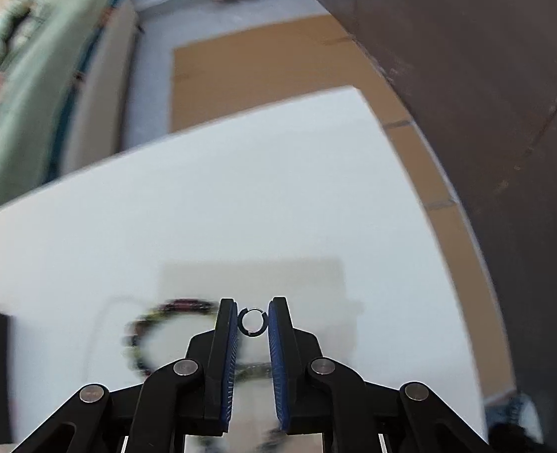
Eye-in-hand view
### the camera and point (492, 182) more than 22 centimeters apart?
Yes.

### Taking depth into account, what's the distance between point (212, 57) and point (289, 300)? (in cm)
It's about 109.3 centimeters.

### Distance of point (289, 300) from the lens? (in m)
I'd say 0.170 meters.

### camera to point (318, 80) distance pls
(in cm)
About 86.3 centimeters.

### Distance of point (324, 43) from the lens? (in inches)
About 37.4 inches from the camera.

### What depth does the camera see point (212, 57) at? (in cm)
Approximately 99.9 centimeters.

